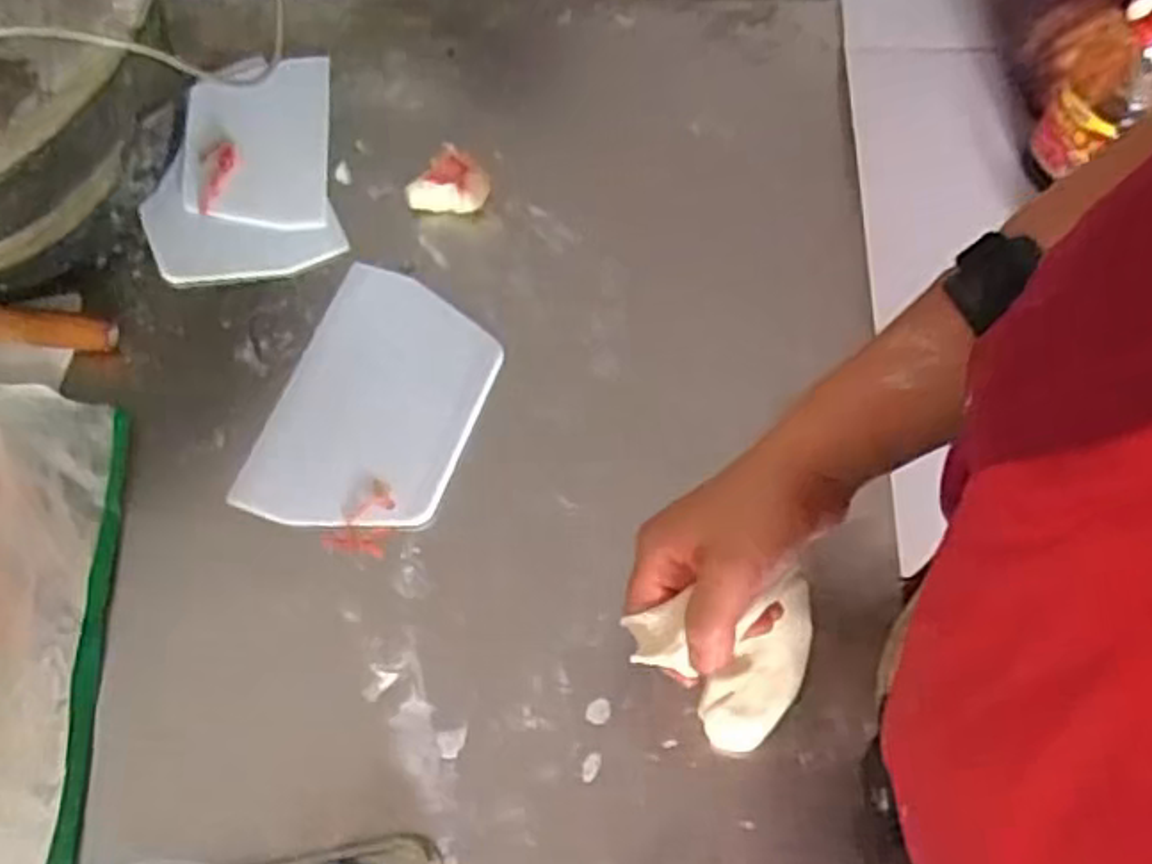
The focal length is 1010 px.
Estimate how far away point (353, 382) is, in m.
0.668
